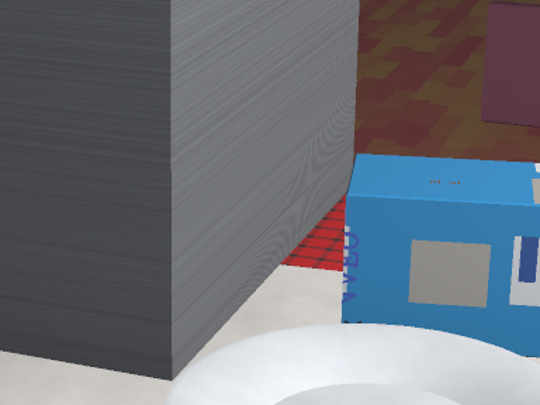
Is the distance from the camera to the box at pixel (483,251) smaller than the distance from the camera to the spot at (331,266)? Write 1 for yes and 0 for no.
1

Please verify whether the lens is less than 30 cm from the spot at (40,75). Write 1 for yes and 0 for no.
0

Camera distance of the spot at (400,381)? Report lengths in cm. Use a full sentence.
The distance from the camera to the spot at (400,381) comes out to 71.8 cm.

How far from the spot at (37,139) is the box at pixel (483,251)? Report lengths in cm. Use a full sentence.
Measured in 3D, the distance from the box at pixel (483,251) to the spot at (37,139) is 21.5 cm.

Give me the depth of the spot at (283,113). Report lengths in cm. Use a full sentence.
The spot at (283,113) appears at a camera distance of 83.5 cm.

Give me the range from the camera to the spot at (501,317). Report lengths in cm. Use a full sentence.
Looking through the camera, the spot at (501,317) is about 75.2 cm away.

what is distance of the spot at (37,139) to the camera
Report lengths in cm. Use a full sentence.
The depth of the spot at (37,139) is 70.7 cm.

